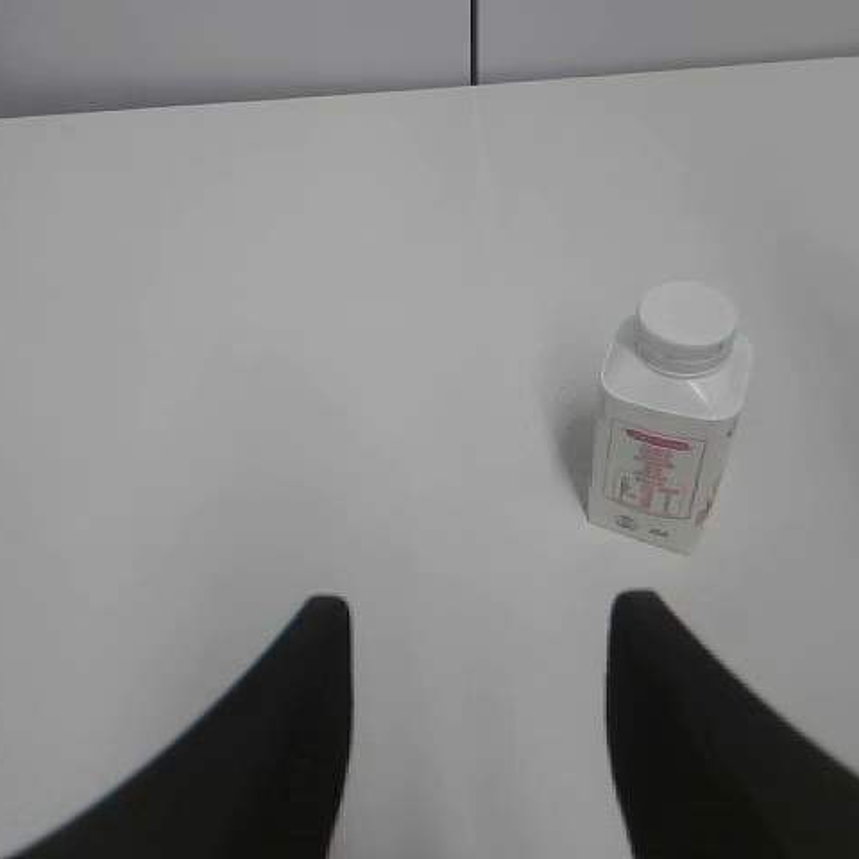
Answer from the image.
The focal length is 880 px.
(1) need width of the white ribbed cap at x=686, y=321
I need it in m. Just the number.
Solution: 0.038
(2) Planning a pinch grasp: is the bottle at x=679, y=362 narrower than the 0.04 m finger gap?
Solution: No.
(3) What's the depth to the bottle at x=679, y=362? I need it in m. Just the number.
Solution: 0.336
(4) Distance, the white ribbed cap at x=686, y=321 to the bottle at x=679, y=362? I need it in m. Just the number.
Solution: 0.017
